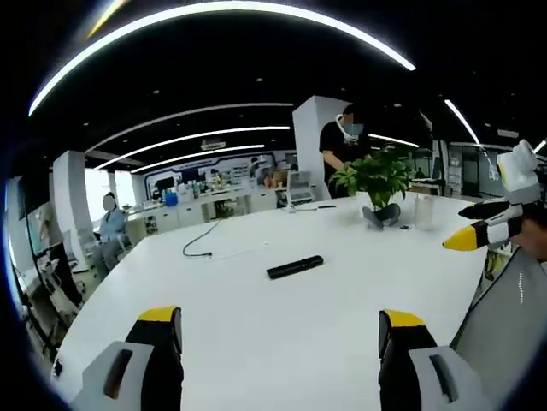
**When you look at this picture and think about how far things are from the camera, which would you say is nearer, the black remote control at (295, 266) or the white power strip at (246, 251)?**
the black remote control

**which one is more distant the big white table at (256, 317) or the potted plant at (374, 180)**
the potted plant

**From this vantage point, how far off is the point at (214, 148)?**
466.0 cm

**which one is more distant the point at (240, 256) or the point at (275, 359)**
the point at (240, 256)

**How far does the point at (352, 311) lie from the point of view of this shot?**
27.2 cm

